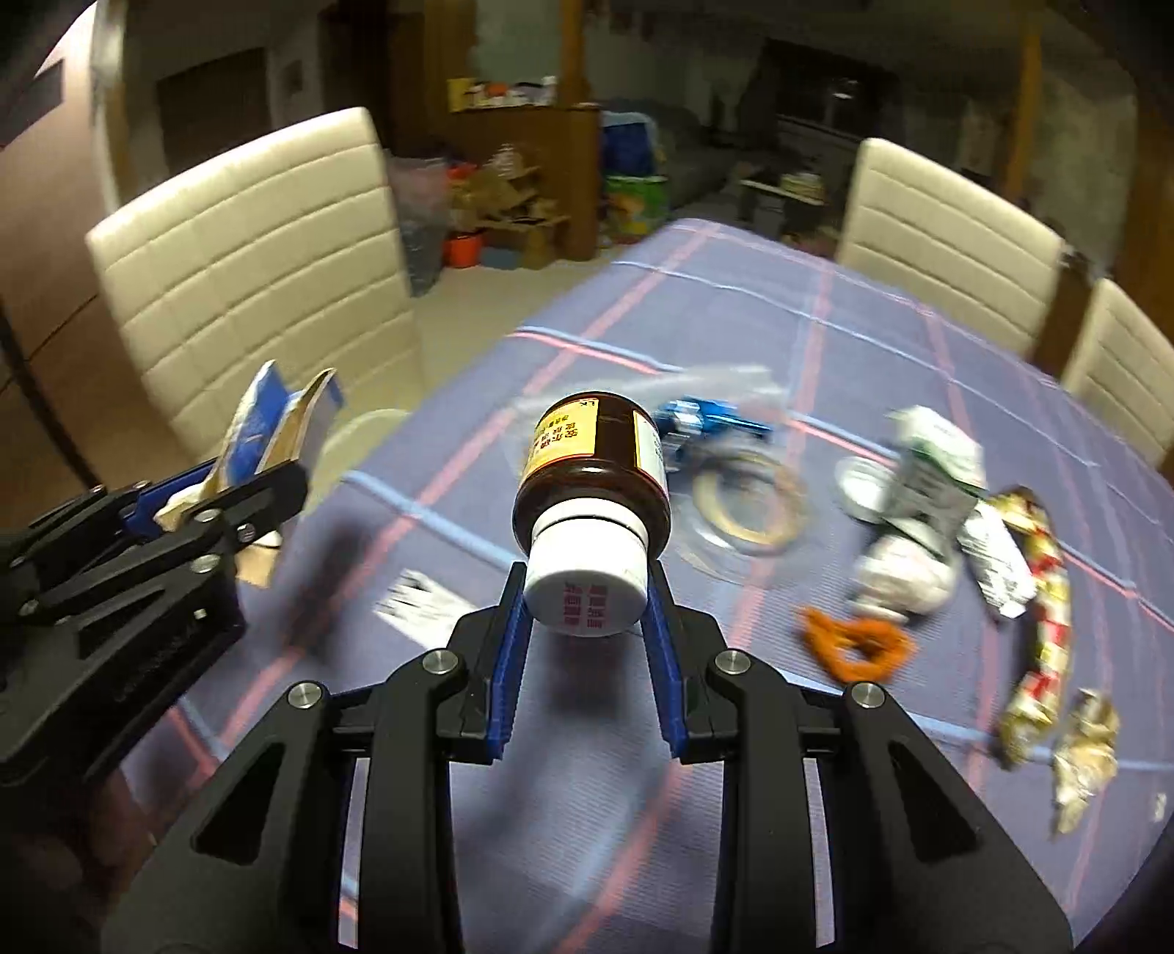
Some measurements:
1. Can the hand, opened 0.7 inches, get around the brown pill bottle?
A: Yes B: No
B
2. At what distance from the camera does the brown pill bottle appear?
A: 4.4 inches B: 8.4 inches
A
